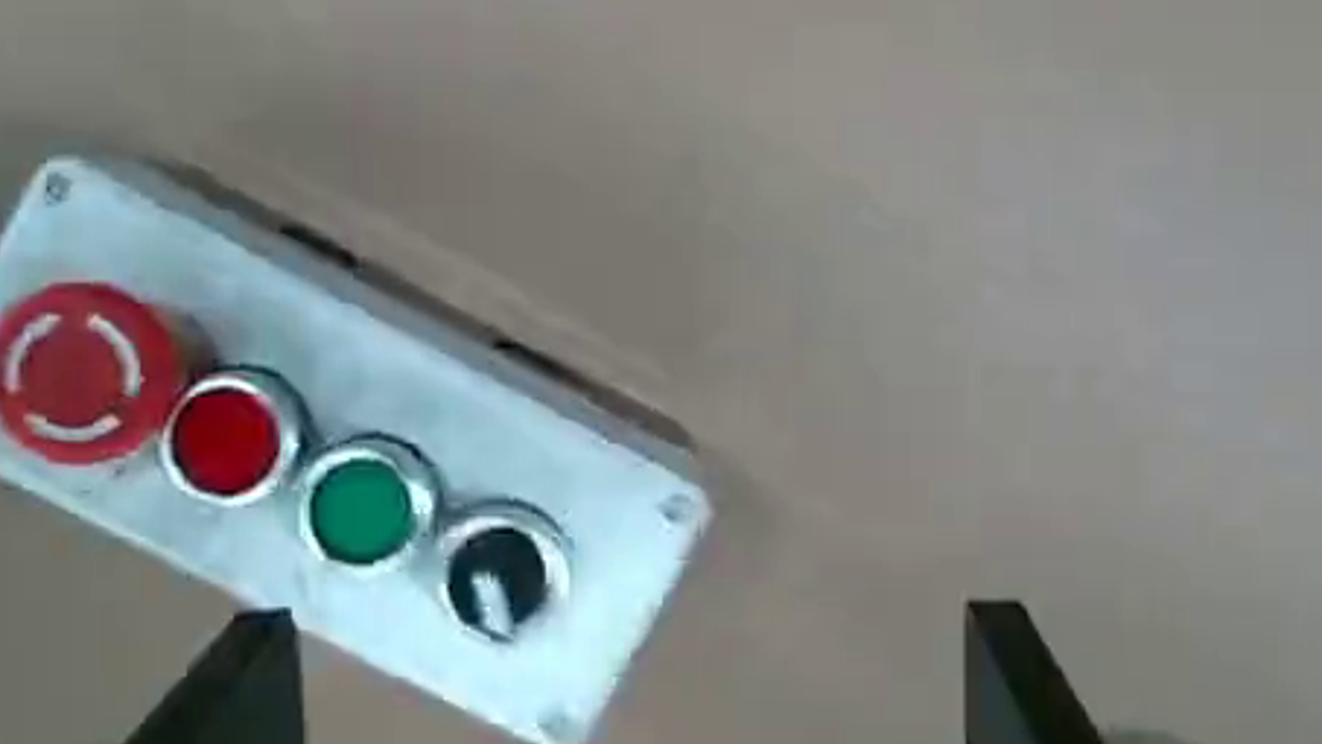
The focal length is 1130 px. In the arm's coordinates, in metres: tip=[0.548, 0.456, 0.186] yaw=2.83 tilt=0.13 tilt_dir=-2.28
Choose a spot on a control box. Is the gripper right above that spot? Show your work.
Control box: pixel (170, 363)
Where the gripper would land: (646, 450)
Gap right in the image ~ -0.101 m
Gap up in the image ~ 0.024 m
Image right, in the arm's axes = (cos(yaw), sin(yaw)) = (cos(2.83), sin(2.83)) = (-0.952, 0.307)
Image up, in the arm's axes = (-sin(yaw), cos(yaw)) = (-0.307, -0.952)
Move = gap right * image right + gap up * image up = -0.101 * (-0.952, 0.307) + 0.024 * (-0.307, -0.952) = (0.089, -0.054) m
Goal = tip + move = (0.548, 0.456) + (0.089, -0.054) = (0.637, 0.402) m
Length of the move = sqrt(0.089**2 + (-0.054)**2) = 0.104 m
Lined up (within 0.02 m)? 0.104 >= 0.02, so no
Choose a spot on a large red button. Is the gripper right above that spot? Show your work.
Large red button: pixel (89, 369)
Where the gripper would land: (646, 450)
Gap right in the image ~ -0.116 m
Gap up in the image ~ 0.024 m
Image right, in the arm's axes = (cos(yaw), sin(yaw)) = (cos(2.83), sin(2.83)) = (-0.952, 0.307)
Image up, in the arm's axes = (-sin(yaw), cos(yaw)) = (-0.307, -0.952)
Move = gap right * image right + gap up * image up = -0.116 * (-0.952, 0.307) + 0.024 * (-0.307, -0.952) = (0.103, -0.058) m
Goal = tip + move = (0.548, 0.456) + (0.103, -0.058) = (0.651, 0.398) m
Length of the move = sqrt(0.103**2 + (-0.058)**2) = 0.118 m
Lined up (within 0.02 m)? 0.118 >= 0.02, so no
